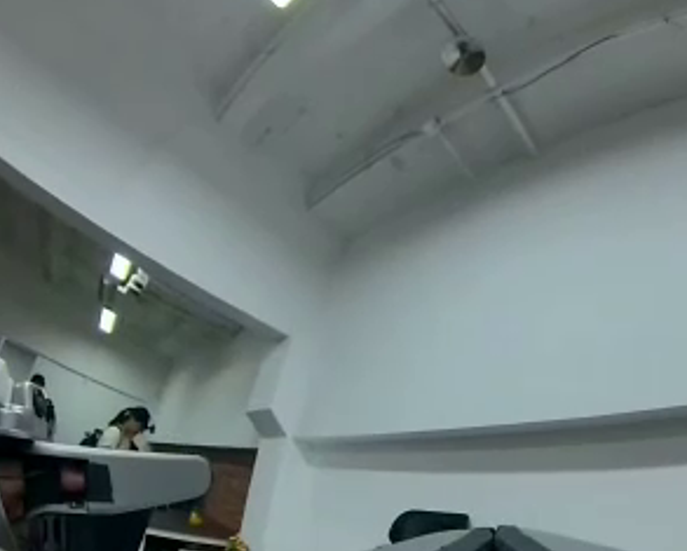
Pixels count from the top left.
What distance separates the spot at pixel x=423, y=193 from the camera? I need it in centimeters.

about 254.1 cm

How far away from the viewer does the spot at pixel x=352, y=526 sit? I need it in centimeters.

about 157.9 cm

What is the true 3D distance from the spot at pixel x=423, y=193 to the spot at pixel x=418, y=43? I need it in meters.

about 0.975 m

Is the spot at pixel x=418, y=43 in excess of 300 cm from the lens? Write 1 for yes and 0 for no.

0

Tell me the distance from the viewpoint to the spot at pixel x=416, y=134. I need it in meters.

about 2.191 m

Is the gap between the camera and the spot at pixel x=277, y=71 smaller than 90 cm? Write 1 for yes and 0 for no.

0

